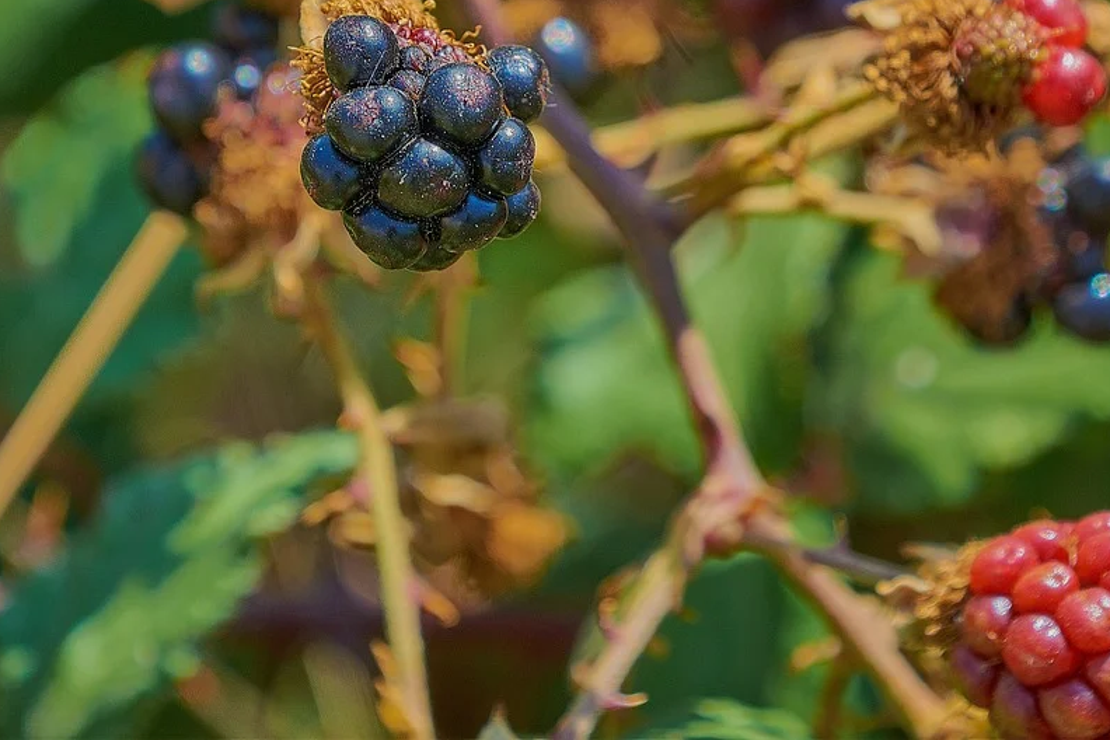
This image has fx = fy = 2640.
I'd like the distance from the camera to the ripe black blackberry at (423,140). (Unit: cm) 16.5 centimeters
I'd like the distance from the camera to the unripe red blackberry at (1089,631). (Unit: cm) 17.7 centimeters
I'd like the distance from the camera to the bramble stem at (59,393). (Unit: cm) 21.5 centimeters
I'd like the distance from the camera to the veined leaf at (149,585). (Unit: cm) 20.8 centimeters
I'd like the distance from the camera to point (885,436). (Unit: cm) 23.9 centimeters
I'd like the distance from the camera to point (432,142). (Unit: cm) 16.5 centimeters
